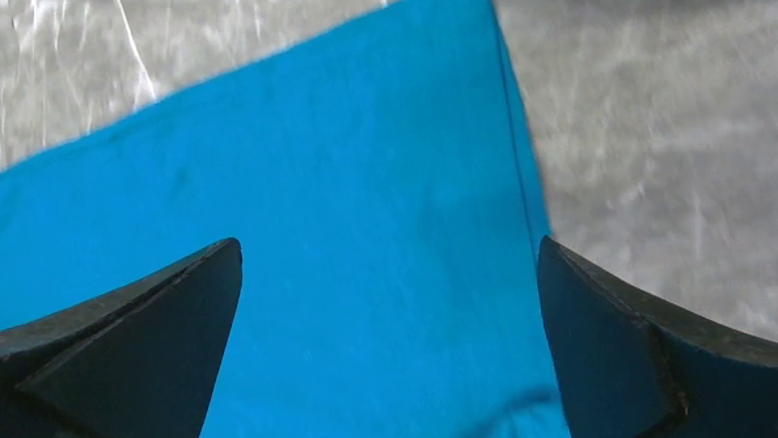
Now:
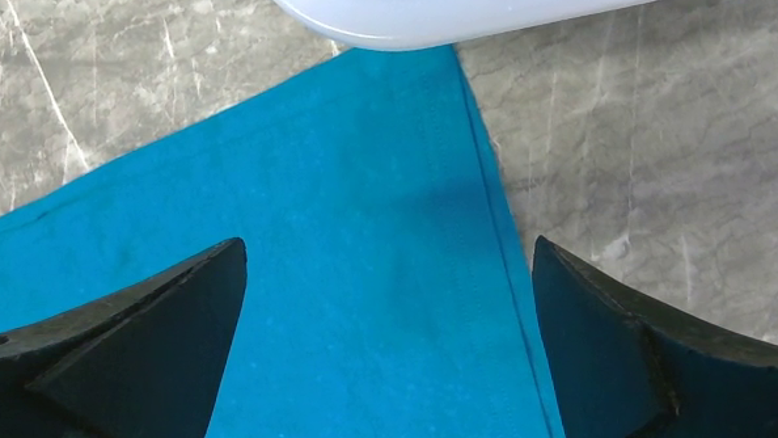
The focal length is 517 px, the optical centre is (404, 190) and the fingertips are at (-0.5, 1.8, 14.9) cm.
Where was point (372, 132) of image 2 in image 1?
[410, 76]
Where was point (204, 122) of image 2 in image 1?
[261, 63]
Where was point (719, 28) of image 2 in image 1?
out of view
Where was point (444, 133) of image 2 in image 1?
[477, 80]
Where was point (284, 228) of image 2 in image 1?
[325, 161]
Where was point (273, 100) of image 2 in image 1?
[323, 44]
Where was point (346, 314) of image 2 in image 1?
[374, 243]
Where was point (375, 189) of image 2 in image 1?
[410, 128]
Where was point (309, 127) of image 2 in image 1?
[354, 69]
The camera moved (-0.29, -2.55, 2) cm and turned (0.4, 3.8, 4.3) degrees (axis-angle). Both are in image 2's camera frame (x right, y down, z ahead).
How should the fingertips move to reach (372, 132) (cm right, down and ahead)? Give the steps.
In image 1: (410, 76)
Lens distortion: small
Corrected for the turn = (410, 76) rotated by (-0.4, -3.8, -4.3) degrees = (367, 81)
Disparity in y = 81 - 132 = -51 px
Pixels from centre = 81 - 190 = -109 px
Depth = (focal length × move down - pixels from centre × move ahead) / disparity = (517 × (-2.55) - (-109) × 2) / (-51) = (-1318.35 - (-218)) / (-51) = -1100.35 / (-51) = 21.6 cm
Right of the camera = (x - centre x) × depth / focal length = (372 - 404) × 21.6 / 517 = -1.3 cm
Down from the camera = (y - centre y) × depth / focal length = (132 - 190) × 21.6 / 517 = -2.4 cm
Offset = (right, down, depth) - fingertips = (-1.3, -2.4, 21.6) - (-0.5, 1.8, 14.9) = (-0.8, -4.2, 6.7) cm
Between the fingers? no
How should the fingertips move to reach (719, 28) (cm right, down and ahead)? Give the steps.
In image 1: out of view, so can't triangulate
Estimated depth ≈ 19.2 cm
Right of the camera ≈ 11.9 cm
Down from the camera ≈ -6.1 cm
Offset = (right, down, depth) - fingertips = (11.9, -6.1, 19.2) - (-0.5, 1.8, 14.9) = (12.4, -7.9, 4.3) cm
Between the fingers? no
